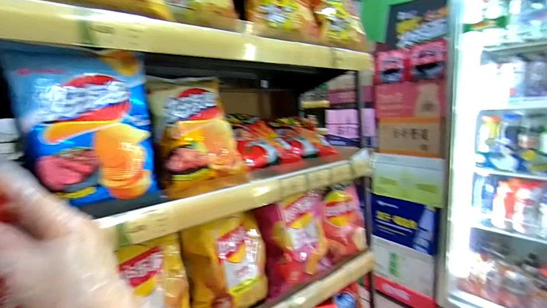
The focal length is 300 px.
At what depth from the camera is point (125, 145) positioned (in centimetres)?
34.6

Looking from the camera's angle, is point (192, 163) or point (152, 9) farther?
point (192, 163)

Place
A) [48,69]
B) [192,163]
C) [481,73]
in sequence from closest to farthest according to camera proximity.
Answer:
[48,69]
[192,163]
[481,73]

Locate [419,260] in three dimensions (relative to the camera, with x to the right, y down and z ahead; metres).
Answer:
(0.710, 0.515, 1.452)

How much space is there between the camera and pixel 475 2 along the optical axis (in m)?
1.128

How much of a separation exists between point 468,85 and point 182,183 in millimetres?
1363

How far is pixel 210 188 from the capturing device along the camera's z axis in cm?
43.1

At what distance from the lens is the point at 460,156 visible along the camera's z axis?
1.364 meters

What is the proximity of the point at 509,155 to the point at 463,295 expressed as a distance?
71.6 cm

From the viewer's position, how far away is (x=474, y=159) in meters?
1.254

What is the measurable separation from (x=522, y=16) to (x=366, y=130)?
0.762 m

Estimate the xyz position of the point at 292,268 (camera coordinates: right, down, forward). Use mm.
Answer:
(33, 202, 525)

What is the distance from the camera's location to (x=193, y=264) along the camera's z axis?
0.451m

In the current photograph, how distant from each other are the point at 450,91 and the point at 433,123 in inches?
5.87

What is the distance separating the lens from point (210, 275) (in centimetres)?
44.8

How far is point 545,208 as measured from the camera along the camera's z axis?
1.120m

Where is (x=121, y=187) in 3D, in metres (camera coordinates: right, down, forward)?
(-0.175, 0.039, 0.340)

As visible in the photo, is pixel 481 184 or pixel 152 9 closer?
pixel 152 9

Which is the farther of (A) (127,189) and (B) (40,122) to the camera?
(A) (127,189)

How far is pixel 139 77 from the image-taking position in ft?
1.226

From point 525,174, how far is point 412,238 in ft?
1.785

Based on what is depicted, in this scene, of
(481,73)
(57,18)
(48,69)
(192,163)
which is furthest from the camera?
(481,73)

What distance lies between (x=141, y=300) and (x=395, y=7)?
1876 millimetres
